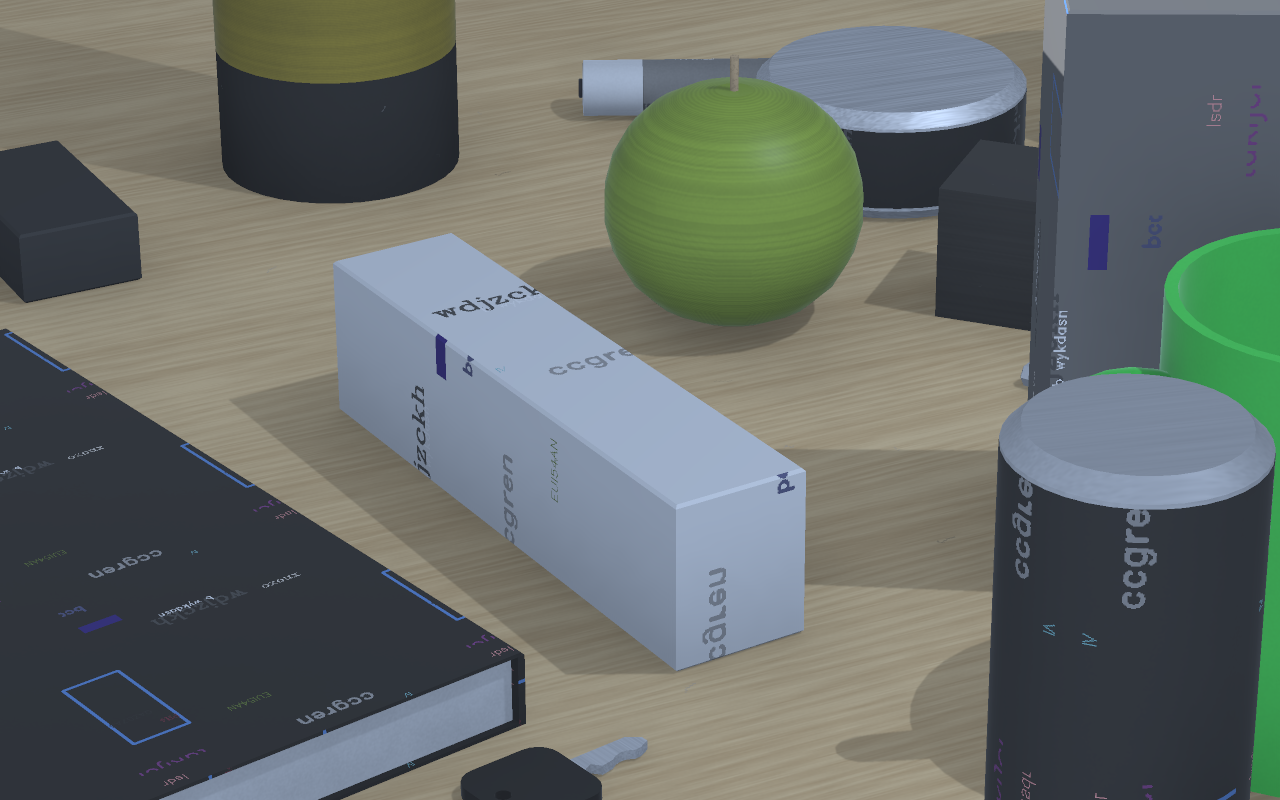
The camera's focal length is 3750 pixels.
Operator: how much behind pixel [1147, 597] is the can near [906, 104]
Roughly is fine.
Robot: 44 centimetres.
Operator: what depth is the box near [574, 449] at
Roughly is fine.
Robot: 92 centimetres.
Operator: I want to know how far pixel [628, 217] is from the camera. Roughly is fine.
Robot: 106 centimetres.
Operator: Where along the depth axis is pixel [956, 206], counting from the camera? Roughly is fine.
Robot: 107 centimetres.
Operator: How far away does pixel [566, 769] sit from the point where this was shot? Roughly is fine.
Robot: 86 centimetres.
